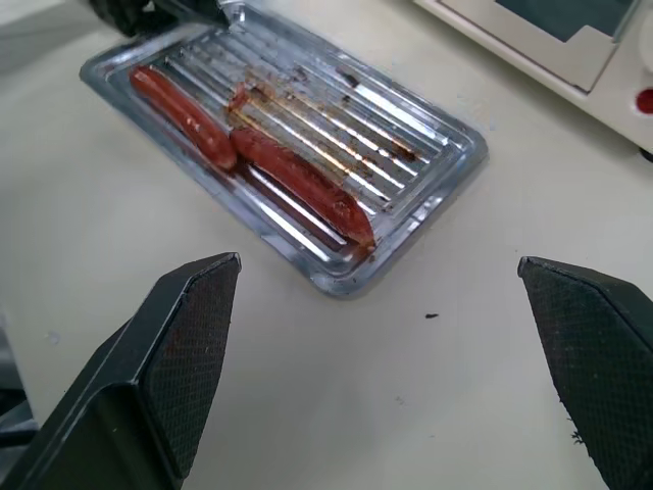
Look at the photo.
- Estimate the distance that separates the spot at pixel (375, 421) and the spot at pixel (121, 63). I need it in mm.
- 291mm
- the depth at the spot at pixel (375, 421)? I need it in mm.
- 156mm
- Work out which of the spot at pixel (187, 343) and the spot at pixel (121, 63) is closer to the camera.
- The spot at pixel (187, 343)
